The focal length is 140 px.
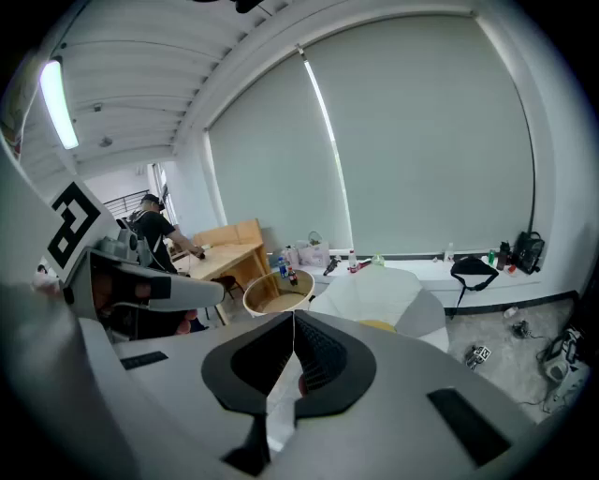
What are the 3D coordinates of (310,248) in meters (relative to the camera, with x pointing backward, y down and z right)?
(-1.373, 0.059, 0.130)

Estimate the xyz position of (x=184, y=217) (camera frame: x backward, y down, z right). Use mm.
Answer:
(-2836, -618, -2666)

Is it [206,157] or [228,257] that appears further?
[206,157]

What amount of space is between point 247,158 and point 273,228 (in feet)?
3.00

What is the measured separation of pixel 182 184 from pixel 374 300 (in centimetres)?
374.7

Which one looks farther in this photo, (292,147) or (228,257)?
(228,257)

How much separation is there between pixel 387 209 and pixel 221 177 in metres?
2.13

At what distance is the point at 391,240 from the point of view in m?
1.03

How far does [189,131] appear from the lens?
1829 mm

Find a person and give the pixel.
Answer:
(154, 231)

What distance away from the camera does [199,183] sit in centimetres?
205.8

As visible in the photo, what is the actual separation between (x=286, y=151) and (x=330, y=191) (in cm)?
60.7

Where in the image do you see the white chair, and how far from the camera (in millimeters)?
(374, 289), 874 millimeters

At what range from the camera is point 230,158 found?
1.63 meters

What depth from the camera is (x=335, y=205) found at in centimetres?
127.0

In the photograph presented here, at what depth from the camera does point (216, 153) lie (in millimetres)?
1713

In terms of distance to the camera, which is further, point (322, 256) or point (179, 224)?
point (179, 224)

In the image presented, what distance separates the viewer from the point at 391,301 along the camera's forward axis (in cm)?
79.3

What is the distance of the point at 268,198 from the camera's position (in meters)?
1.59
